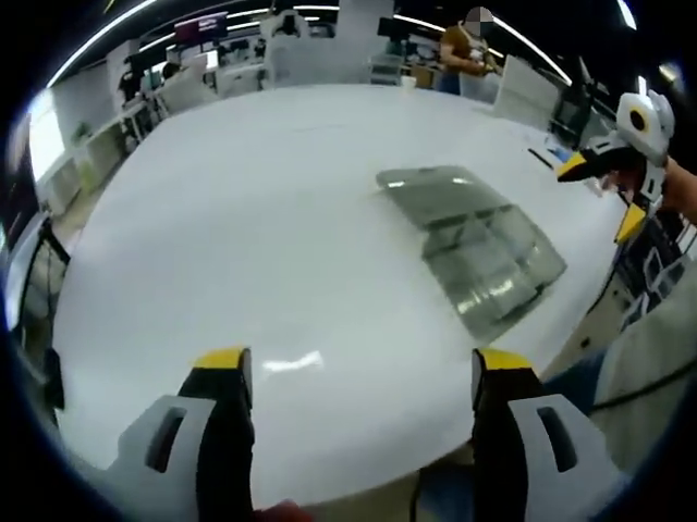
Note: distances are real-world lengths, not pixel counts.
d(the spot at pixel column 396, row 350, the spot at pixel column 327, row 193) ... 0.220 meters
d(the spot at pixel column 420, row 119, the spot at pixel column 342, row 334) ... 0.632 meters
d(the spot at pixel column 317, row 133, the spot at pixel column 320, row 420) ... 0.490 meters
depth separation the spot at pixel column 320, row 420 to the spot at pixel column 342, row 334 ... 0.048 meters
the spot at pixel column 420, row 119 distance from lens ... 0.578 meters
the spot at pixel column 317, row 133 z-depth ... 0.442 meters
